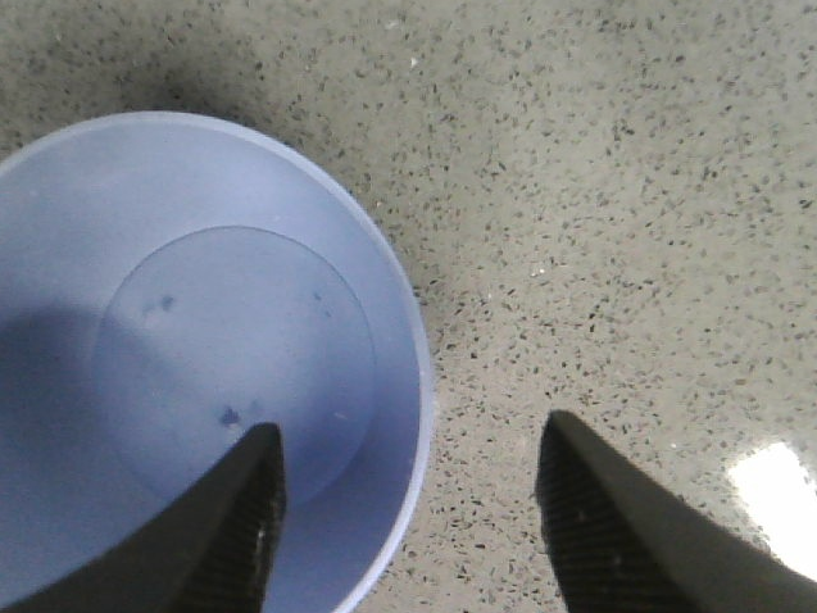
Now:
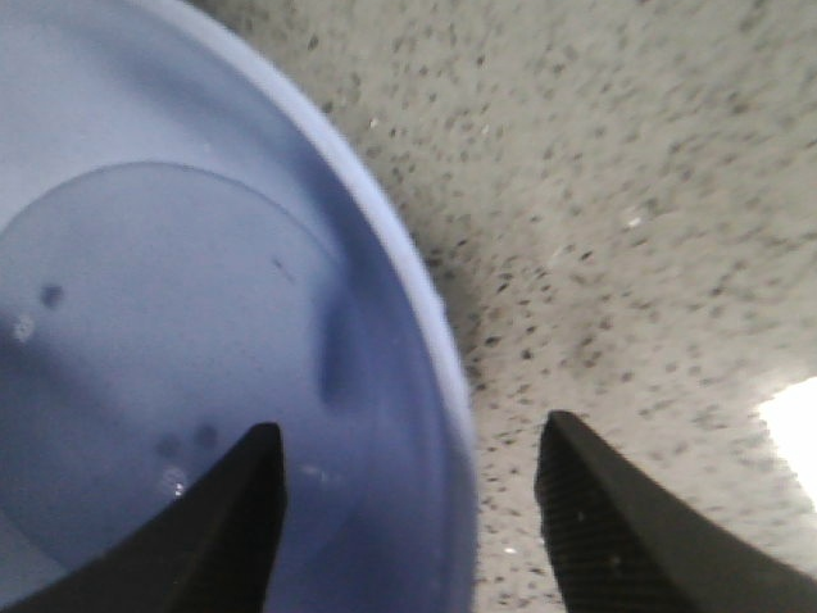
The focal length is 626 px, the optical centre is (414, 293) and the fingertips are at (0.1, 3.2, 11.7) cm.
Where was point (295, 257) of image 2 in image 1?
[325, 288]
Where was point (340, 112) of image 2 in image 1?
[357, 197]
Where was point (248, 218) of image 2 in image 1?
[295, 263]
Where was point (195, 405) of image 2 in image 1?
[251, 384]
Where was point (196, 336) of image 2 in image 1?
[257, 340]
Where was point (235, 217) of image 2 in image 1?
[287, 262]
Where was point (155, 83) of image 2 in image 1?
[246, 180]
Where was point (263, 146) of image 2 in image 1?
[316, 219]
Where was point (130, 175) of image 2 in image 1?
[219, 234]
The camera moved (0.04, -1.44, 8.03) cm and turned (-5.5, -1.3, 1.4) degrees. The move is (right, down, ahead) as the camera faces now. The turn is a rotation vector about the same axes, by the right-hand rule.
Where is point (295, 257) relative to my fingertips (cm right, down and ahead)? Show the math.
Match in image 1: (325, 288)
Lens distortion: small
Corrected for the turn = (325, 288) rotated by (5.5, 1.3, -1.4) degrees = (338, 230)
Shift in x = 338 - 295 = 43 px
Pixels from centre = 338 - 414 = -76 px
Depth = (focal length × move right - pixels from centre × move ahead) / shift = (626 × 0.04 - (-76) × 8.03) / 43 = (25.04 - (-610.28)) / 43 = 635.32 / 43 = 14.8 cm
Right of the camera = (x - centre x) × depth / focal length = (295 - 414) × 14.8 / 626 = -2.8 cm
Down from the camera = (y - centre y) × depth / focal length = (257 - 293) × 14.8 / 626 = -0.9 cm
From the fingertips = (right, down, depth) - fingertips = (-2.8, -0.9, 14.8) - (0.1, 3.2, 11.7) = (-2.9, -4.1, 3.1) cm
Would the fingertips close on that exact spot? no
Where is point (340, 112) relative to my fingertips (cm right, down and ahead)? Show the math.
Match in image 1: (357, 197)
Lens distortion: small
Corrected for the turn = (357, 197) rotated by (5.5, 1.3, -1.4) degrees = (367, 136)
Shift in x = 367 - 340 = 27 px
Pixels from centre = 367 - 414 = -47 px
Depth = (focal length × move right - pixels from centre × move ahead) / shift = (626 × 0.04 - (-47) × 8.03) / 27 = (25.04 - (-377.41)) / 27 = 402.45 / 27 = 14.9 cm
Right of the camera = (x - centre x) × depth / focal length = (340 - 414) × 14.9 / 626 = -1.8 cm
Down from the camera = (y - centre y) × depth / focal length = (112 - 293) × 14.9 / 626 = -4.3 cm
From the fingertips = (right, down, depth) - fingertips = (-1.8, -4.3, 14.9) - (0.1, 3.2, 11.7) = (-1.9, -7.5, 3.2) cm
Would the fingertips close on that exact spot? no
